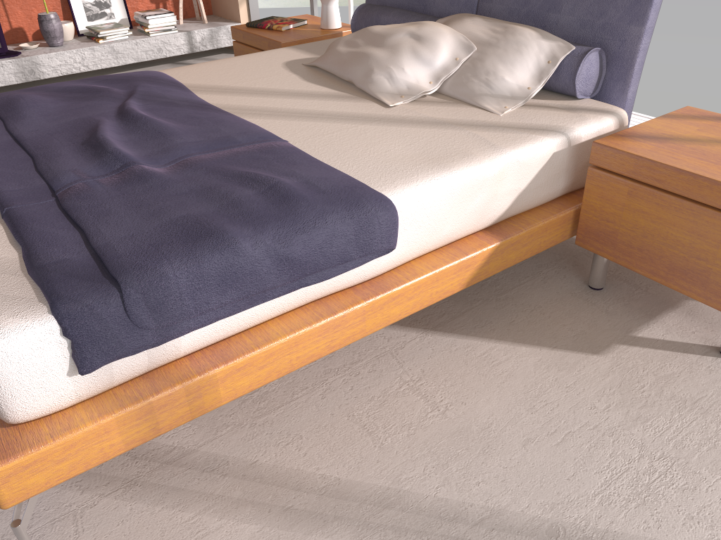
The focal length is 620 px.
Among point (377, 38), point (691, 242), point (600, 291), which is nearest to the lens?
point (691, 242)

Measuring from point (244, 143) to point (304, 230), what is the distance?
24.5 inches

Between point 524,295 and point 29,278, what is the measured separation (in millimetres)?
1604

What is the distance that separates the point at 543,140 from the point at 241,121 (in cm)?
106

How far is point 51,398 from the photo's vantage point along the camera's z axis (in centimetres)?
136

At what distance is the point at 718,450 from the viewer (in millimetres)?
1651

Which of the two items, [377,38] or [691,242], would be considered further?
[377,38]

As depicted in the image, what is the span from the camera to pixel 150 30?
5125 millimetres

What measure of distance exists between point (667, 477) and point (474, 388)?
1.81 ft

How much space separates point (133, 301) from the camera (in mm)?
1358

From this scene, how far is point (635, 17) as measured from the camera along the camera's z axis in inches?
89.5

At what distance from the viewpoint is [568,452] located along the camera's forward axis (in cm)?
166

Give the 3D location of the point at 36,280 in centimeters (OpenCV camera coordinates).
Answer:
(-72, 2, 139)

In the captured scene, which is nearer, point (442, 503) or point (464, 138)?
point (442, 503)

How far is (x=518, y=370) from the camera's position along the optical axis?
194 cm

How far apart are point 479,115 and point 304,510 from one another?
148 cm

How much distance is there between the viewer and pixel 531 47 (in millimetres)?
2383

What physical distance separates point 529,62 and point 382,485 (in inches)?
65.3

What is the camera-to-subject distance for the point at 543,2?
256 centimetres

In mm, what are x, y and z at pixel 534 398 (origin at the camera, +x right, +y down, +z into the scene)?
(510, 378, 1835)

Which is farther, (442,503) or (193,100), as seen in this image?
(193,100)

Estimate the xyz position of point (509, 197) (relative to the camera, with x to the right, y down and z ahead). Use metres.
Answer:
(0.49, -0.24, 2.04)

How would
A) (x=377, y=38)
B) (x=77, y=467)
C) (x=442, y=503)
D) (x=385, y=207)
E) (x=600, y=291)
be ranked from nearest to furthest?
1. (x=77, y=467)
2. (x=442, y=503)
3. (x=385, y=207)
4. (x=600, y=291)
5. (x=377, y=38)
